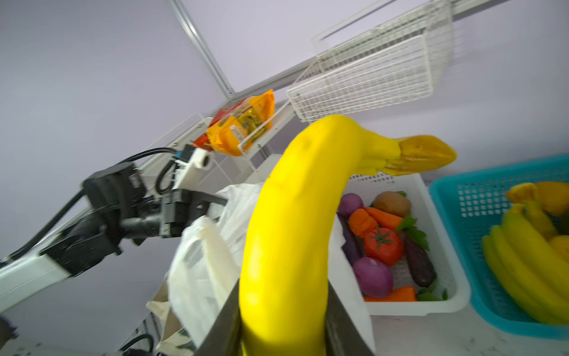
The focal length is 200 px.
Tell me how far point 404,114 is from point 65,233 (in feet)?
2.307

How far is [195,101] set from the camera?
793 millimetres

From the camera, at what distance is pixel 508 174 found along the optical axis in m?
0.366

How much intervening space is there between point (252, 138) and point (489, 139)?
1.678 ft

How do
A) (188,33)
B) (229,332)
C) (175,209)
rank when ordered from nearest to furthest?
(229,332) → (175,209) → (188,33)

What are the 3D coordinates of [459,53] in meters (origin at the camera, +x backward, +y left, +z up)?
(-0.369, -0.332, 0.205)

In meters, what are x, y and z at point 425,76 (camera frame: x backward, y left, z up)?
(-0.272, -0.198, 0.123)

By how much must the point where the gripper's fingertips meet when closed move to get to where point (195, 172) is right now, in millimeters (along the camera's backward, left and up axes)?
(-250, 147, 50)

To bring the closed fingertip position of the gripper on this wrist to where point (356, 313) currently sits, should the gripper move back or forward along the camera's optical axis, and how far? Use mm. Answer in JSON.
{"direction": "back", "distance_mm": 27}

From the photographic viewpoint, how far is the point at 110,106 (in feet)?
2.054

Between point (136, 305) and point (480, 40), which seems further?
point (136, 305)

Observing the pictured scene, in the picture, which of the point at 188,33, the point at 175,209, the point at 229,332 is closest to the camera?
the point at 229,332

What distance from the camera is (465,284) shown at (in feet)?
0.898

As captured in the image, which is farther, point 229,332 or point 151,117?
point 151,117

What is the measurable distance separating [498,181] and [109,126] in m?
0.998

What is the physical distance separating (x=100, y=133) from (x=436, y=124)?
3.071 ft

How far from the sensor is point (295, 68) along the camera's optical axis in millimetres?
573

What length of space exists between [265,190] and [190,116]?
0.792m

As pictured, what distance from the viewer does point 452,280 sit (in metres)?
0.295

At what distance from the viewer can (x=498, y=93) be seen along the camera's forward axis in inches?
14.64

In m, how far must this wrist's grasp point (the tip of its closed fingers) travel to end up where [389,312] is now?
0.300

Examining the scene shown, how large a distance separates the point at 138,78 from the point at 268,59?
44.4cm

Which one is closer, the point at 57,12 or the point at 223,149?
the point at 223,149

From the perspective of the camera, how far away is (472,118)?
0.419 metres

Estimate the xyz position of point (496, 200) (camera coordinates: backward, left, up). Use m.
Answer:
(-0.390, -0.423, -0.051)

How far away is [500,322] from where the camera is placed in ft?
0.778

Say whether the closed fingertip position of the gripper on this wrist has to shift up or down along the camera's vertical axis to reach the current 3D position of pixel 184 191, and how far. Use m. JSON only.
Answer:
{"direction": "up", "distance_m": 0.023}
